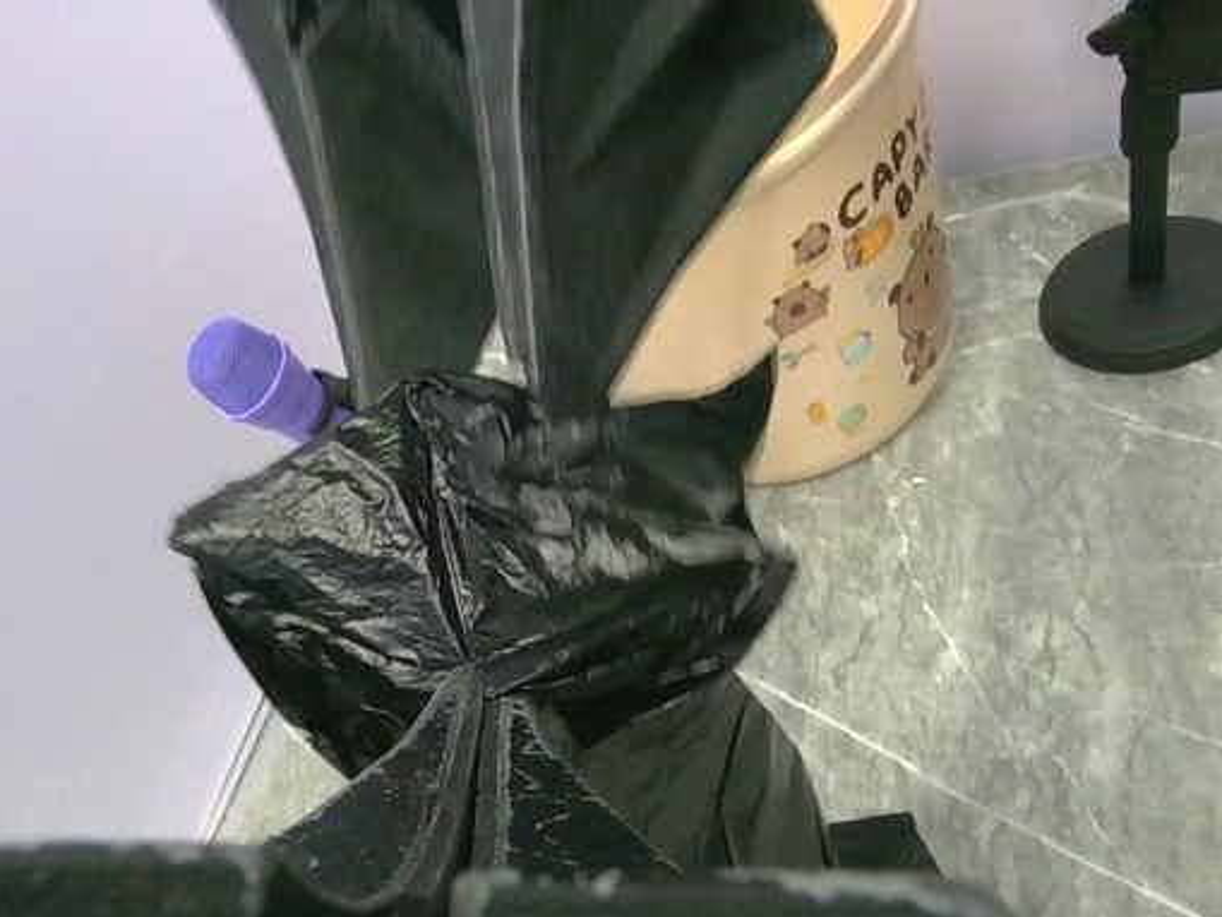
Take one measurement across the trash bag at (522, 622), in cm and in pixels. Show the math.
True size ≈ 8.5 cm
Edges: (227, 633), (772, 613)
Size in pixels = sqrt((772 - 227)^2 + (633 - 613)^2) = 545 px
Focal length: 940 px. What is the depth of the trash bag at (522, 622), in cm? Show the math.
Distance from the camera = focal length * true size / size in pixels = 940 * 8.5 / 545 = 14.7 cm
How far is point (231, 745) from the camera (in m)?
0.728
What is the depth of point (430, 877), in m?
0.072
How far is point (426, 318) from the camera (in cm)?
17.3
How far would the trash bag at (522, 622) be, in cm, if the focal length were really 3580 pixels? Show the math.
Distance from the camera = focal length * true size / size in pixels = 3580 * 8.5 / 545 = 55.8 cm
